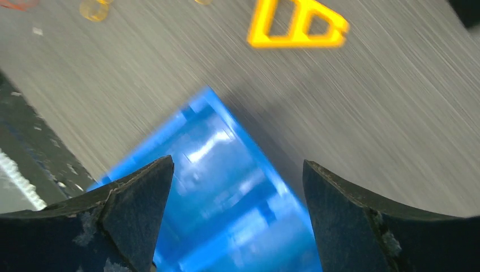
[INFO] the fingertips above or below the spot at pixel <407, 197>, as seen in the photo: above
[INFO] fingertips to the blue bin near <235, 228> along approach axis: 1.7 centimeters
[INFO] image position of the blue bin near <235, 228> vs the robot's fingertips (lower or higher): lower
